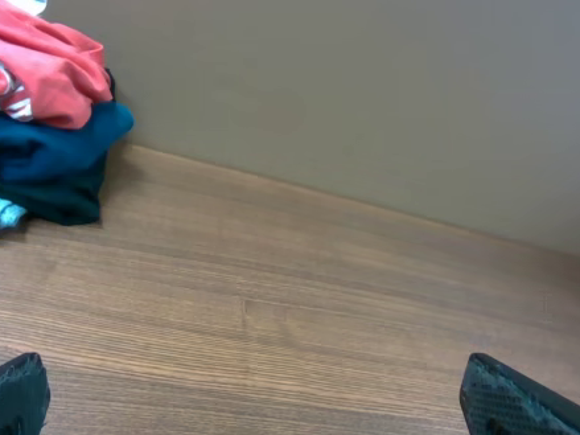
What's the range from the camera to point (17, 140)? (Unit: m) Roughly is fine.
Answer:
0.34m.
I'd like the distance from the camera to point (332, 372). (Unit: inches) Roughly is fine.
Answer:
14in.
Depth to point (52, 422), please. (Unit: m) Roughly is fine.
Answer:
0.23m.
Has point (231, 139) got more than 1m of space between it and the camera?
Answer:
No.
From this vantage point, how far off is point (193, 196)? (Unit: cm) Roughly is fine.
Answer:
51cm.
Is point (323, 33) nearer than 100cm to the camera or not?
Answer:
Yes.
